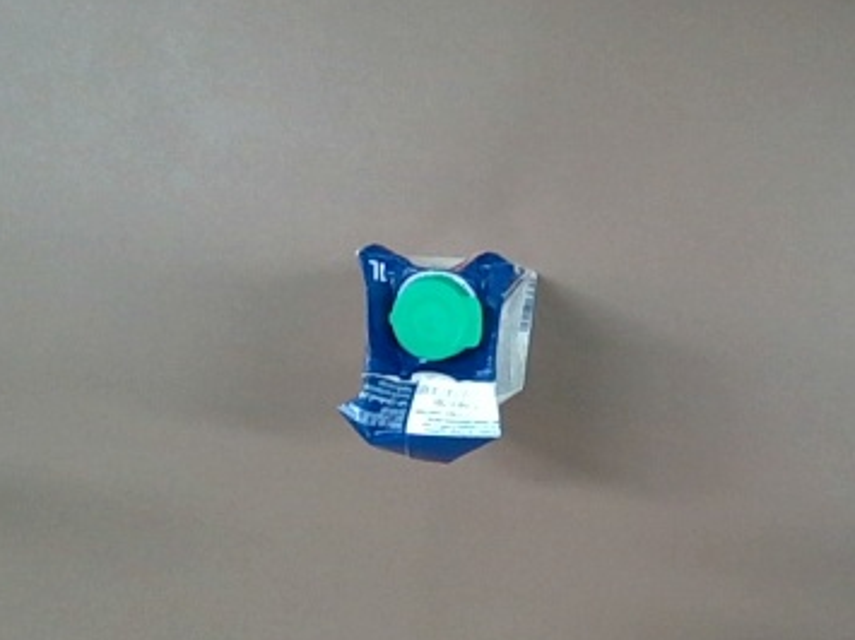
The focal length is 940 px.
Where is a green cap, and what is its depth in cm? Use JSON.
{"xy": [437, 313], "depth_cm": 34.3}
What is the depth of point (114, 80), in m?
0.534
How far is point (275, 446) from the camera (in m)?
0.552
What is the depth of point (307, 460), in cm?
55.3
